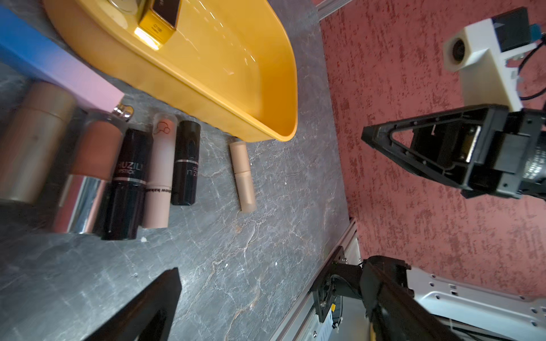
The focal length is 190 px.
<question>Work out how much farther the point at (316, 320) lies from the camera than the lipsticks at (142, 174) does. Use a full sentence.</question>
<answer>The difference in camera distance, the point at (316, 320) minus the lipsticks at (142, 174), is 22.7 cm.</answer>
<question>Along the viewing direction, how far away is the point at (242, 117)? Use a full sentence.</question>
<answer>Along the camera's viewing axis, the point at (242, 117) is 17.7 cm out.</answer>
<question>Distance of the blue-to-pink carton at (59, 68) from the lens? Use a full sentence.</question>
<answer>In camera coordinates, the blue-to-pink carton at (59, 68) has a depth of 11.5 cm.</answer>
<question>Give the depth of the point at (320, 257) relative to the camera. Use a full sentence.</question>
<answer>Seen from the camera, the point at (320, 257) lies at a depth of 43.3 cm.</answer>
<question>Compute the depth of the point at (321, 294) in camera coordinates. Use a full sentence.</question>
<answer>The estimated depth of the point at (321, 294) from the camera is 38.5 cm.</answer>
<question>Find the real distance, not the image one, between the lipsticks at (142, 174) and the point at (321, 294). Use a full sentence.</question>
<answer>The distance of the lipsticks at (142, 174) from the point at (321, 294) is about 38.9 cm.</answer>
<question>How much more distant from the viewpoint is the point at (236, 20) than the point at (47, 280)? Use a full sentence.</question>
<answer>Relative to the point at (47, 280), the point at (236, 20) is further back by 14.1 cm.</answer>
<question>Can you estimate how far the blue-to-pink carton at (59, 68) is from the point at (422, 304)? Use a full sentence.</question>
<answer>The point at (422, 304) and the blue-to-pink carton at (59, 68) sit about 51.0 cm from each other.</answer>
